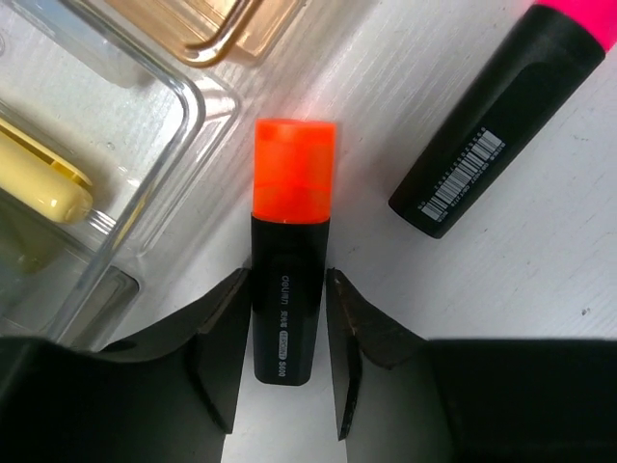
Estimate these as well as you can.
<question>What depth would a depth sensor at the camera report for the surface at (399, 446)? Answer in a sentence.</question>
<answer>In camera coordinates, the surface at (399, 446) has a depth of 2.0 inches.</answer>
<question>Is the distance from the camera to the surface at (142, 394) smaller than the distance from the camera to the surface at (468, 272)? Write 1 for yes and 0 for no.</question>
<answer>1</answer>
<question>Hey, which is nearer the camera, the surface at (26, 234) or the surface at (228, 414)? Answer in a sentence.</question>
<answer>Of the surface at (26, 234) and the surface at (228, 414), the shallower in depth is the surface at (228, 414).</answer>
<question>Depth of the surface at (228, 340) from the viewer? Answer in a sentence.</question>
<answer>The range from the camera to the surface at (228, 340) is 4.2 inches.</answer>
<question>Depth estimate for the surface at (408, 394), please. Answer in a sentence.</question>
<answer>In this image, the depth of the surface at (408, 394) is roughly 1.8 inches.</answer>
